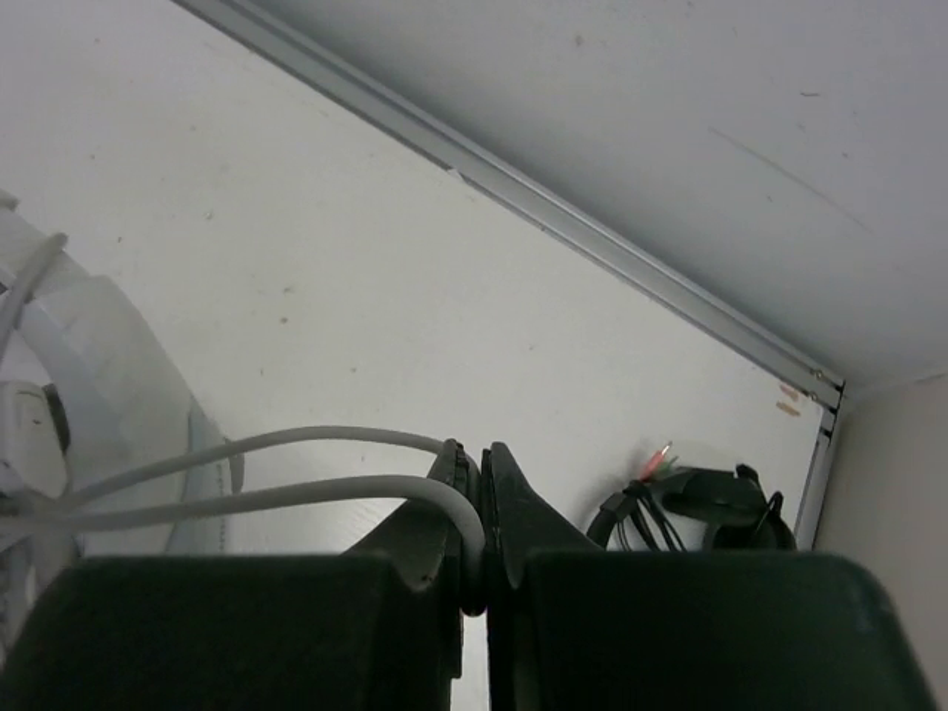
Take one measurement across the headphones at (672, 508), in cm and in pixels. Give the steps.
True size ≈ 16.2 cm
Edge pixels: (600, 508), (781, 508)
Apparent size = 781 − 600 = 181 px
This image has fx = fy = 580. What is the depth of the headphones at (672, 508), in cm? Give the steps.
Distance = focal length × true size / apparent size = 580 × 16.2 / 181 = 51.9 cm
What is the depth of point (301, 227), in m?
0.504
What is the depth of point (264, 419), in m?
0.459
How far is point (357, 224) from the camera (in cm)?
52.0
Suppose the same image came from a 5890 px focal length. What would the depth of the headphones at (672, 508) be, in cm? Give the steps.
Distance = focal length × true size / apparent size = 5890 × 16.2 / 181 = 527.2 cm
